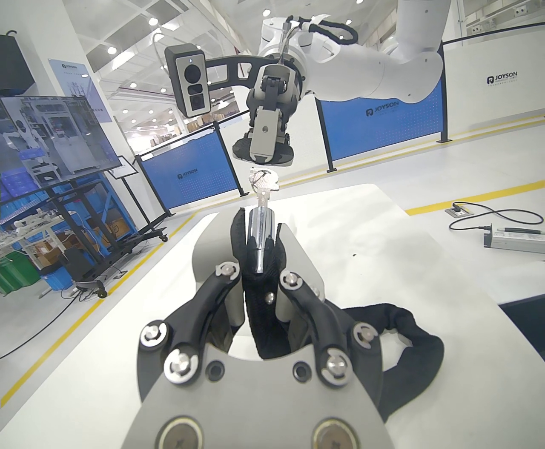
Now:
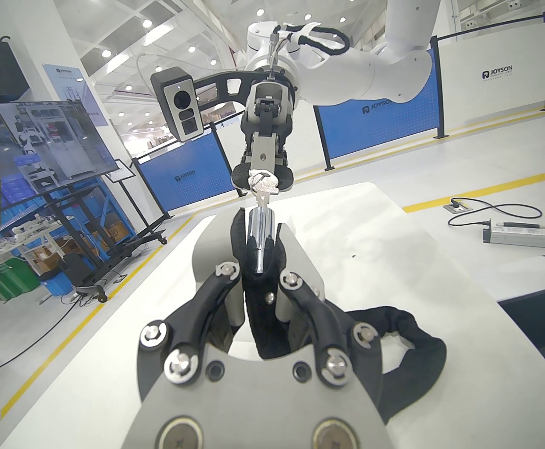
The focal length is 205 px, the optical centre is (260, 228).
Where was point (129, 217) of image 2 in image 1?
[130, 213]
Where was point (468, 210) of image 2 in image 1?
[470, 215]
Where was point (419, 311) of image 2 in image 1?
[418, 310]
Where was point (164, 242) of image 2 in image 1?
[165, 239]
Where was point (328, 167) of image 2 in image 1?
[331, 169]
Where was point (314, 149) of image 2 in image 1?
[316, 151]
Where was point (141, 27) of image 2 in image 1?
[147, 25]
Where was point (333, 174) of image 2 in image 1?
[335, 176]
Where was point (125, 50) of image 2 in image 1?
[130, 47]
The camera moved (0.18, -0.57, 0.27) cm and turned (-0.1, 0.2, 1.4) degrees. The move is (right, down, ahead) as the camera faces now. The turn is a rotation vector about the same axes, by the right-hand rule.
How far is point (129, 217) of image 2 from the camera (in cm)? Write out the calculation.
Same point in image 1: (130, 213)
Lens distortion: small
Corrected for the turn = (130, 213) rotated by (0.1, -0.2, -1.4) degrees = (129, 216)
Parallax in y = 216 - 217 = -1 px, too small to triangulate
Estimated depth ≈ 305.4 cm
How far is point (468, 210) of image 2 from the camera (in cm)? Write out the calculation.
Same point in image 1: (470, 215)
Lens distortion: too large to triangulate
Estimated depth ≈ 120.1 cm
